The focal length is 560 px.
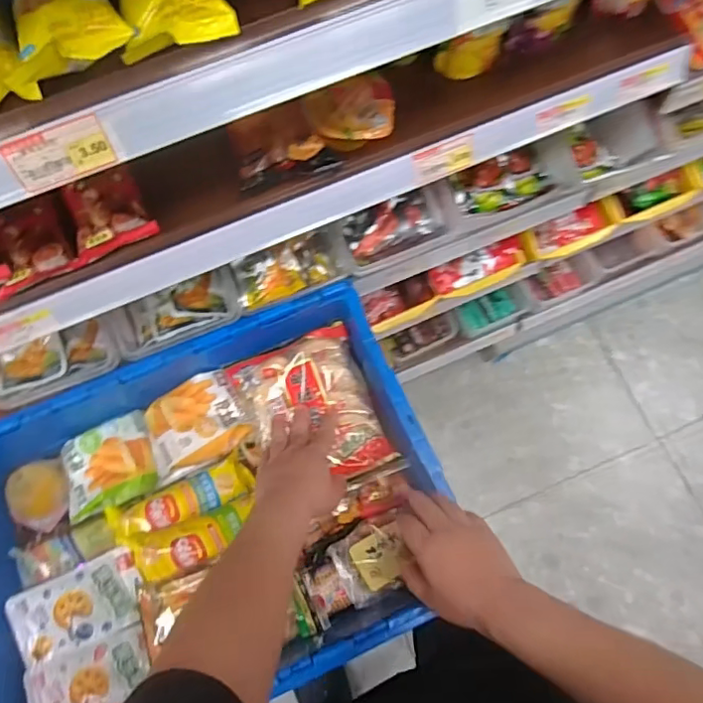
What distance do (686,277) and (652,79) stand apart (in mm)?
972

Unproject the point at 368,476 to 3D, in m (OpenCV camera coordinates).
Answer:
(0.021, 0.165, 0.743)

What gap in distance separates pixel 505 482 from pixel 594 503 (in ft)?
0.719

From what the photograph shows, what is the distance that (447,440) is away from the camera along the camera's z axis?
4.604ft

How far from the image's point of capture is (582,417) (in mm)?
1407

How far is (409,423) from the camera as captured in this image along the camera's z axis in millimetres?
704

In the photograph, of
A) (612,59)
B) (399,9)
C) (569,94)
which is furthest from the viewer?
(612,59)

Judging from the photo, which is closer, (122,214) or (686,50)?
(122,214)

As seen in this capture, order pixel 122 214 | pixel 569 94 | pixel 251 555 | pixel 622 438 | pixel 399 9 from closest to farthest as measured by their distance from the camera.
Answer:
pixel 399 9
pixel 251 555
pixel 122 214
pixel 569 94
pixel 622 438

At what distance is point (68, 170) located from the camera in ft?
1.312

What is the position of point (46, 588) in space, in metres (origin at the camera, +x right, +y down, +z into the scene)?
(-0.380, 0.293, 0.678)

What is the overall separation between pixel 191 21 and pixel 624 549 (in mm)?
1407

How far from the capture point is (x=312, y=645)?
0.677 meters

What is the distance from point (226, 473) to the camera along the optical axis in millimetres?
765

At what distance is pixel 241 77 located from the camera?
0.431 metres

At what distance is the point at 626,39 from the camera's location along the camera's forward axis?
67.1 cm

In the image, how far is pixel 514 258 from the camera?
1022mm

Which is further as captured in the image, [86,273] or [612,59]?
[612,59]

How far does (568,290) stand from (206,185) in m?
0.983

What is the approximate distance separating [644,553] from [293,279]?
3.688ft

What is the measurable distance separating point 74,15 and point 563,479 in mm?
1331

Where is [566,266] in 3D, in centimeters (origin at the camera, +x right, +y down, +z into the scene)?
(49.7, -19.8, 133.1)
